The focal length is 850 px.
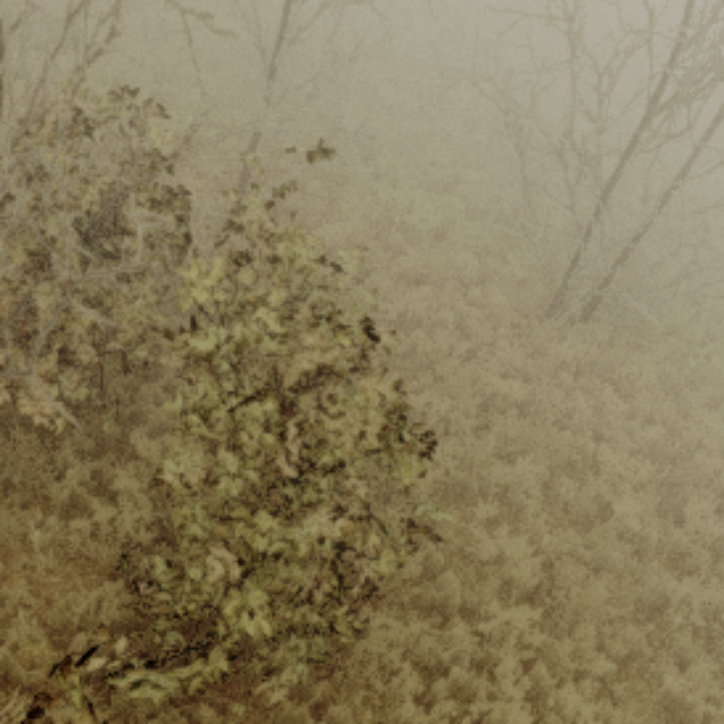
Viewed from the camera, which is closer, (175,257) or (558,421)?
(175,257)

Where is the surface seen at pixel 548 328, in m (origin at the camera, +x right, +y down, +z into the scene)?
(2.63, -0.48, 11.56)

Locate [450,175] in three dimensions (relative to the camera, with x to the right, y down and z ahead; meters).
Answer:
(1.61, -3.34, 14.69)

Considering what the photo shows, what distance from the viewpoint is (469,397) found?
34.2 feet

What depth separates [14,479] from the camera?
7971 millimetres

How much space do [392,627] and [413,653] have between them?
0.48 metres

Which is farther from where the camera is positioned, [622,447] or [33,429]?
[622,447]

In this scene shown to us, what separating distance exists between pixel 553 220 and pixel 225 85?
6.22 m

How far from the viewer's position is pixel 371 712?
25.4 feet

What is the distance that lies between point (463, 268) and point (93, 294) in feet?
20.4

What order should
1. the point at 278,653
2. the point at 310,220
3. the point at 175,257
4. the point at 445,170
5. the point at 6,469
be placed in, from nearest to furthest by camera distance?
the point at 278,653
the point at 175,257
the point at 6,469
the point at 310,220
the point at 445,170

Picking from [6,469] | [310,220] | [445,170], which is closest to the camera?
[6,469]

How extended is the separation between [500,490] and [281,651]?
13.3 feet

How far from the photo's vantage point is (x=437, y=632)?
820 cm

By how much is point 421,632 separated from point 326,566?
2.37m

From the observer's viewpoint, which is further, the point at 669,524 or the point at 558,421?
the point at 558,421

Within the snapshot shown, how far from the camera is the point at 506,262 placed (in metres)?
13.5

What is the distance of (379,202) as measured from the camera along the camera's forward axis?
13.5 m

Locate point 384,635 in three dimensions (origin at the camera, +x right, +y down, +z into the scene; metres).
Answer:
(0.26, 2.29, 7.69)

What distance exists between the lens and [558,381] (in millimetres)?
11384

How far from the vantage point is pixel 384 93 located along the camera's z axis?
16.2m

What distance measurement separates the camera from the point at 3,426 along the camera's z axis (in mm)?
8811

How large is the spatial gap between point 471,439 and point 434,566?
146 centimetres
